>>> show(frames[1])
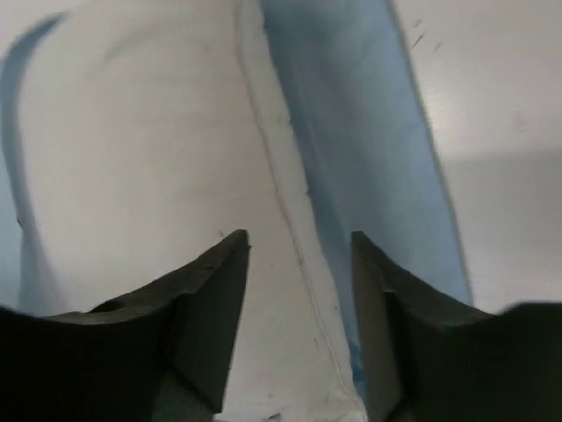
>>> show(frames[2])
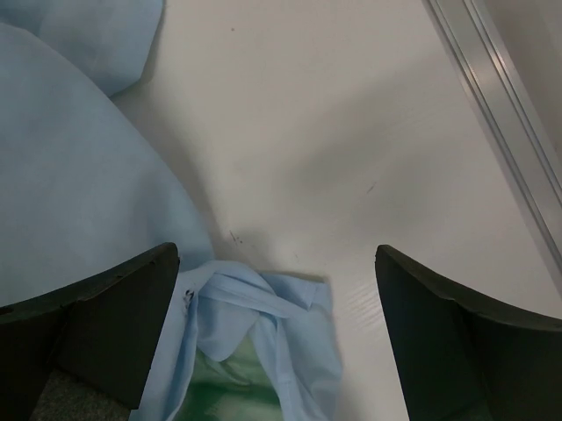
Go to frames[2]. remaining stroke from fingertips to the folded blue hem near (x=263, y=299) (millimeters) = 31
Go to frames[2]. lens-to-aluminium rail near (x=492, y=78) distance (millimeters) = 302
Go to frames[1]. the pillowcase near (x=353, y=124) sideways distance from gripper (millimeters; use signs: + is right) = +36
